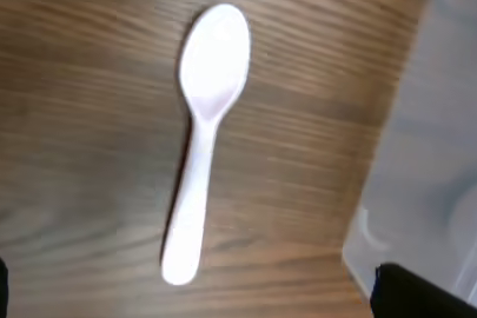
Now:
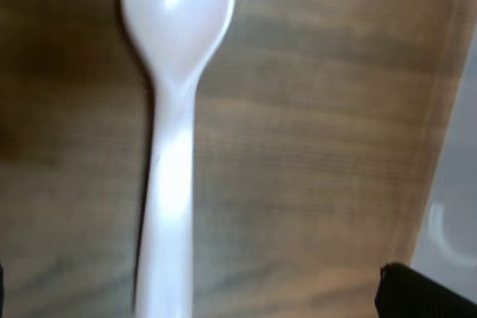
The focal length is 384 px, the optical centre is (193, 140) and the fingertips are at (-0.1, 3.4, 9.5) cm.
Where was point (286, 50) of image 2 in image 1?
[275, 104]
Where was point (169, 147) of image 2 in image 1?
[197, 158]
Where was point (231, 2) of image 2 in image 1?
[243, 76]
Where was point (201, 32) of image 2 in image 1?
[224, 92]
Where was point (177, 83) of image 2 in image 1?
[206, 120]
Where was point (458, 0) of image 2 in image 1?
[386, 81]
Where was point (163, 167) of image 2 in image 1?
[192, 170]
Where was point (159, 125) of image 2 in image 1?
[192, 144]
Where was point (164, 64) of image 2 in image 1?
[199, 109]
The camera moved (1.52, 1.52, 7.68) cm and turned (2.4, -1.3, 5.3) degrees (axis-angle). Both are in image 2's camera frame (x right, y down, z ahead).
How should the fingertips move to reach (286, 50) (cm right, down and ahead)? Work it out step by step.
Same point in image 1: (275, 104)
Lens distortion: small
Corrected for the turn = (275, 104) rotated by (-2.4, 1.3, -5.3) degrees = (281, 112)
Disparity in y = 112 - 50 = 62 px
Pixels from centre = 112 - 140 = -28 px
Depth = (focal length × move down - pixels from centre × move ahead) / disparity = (384 × 1.52 - (-28) × 7.68) / 62 = (583.68 - (-215.04)) / 62 = 798.72 / 62 = 12.9 cm
Right of the camera = (x - centre x) × depth / focal length = (286 - 193) × 12.9 / 384 = 3.1 cm
Down from the camera = (y - centre y) × depth / focal length = (50 - 140) × 12.9 / 384 = -3.0 cm
From the fingertips = (right, down, depth) - fingertips = (3.1, -3.0, 12.9) - (-0.1, 3.4, 9.5) = (3.2, -6.4, 3.4) cm
Is that point where the fingertips would close? no
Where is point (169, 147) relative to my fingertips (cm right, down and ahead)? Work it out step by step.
Same point in image 1: (197, 158)
Lens distortion: small
Corrected for the turn = (197, 158) rotated by (-2.4, 1.3, -5.3) degrees = (208, 173)
Disparity in x = 208 - 169 = 39 px
Pixels from centre = 208 - 193 = 15 px
Depth = (focal length × move right - pixels from centre × move ahead) / disparity = (384 × 1.52 - 15 × 7.68) / 39 = (583.68 - 115.2) / 39 = 468.48 / 39 = 12.0 cm
Right of the camera = (x - centre x) × depth / focal length = (169 - 193) × 12.0 / 384 = -0.8 cm
Down from the camera = (y - centre y) × depth / focal length = (147 - 140) × 12.0 / 384 = 0.2 cm
From the fingertips = (right, down, depth) - fingertips = (-0.8, 0.2, 12.0) - (-0.1, 3.4, 9.5) = (-0.7, -3.2, 2.5) cm
Is that point where the fingertips would close? no
